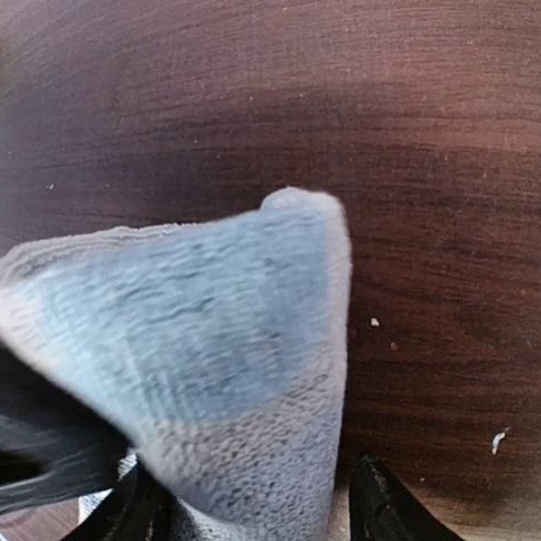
Q: Compute the x-y correction (tool frame, no approach) needed to point the gripper at the towel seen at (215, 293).
A: left: 0.9 centimeters; up: 5.0 centimeters
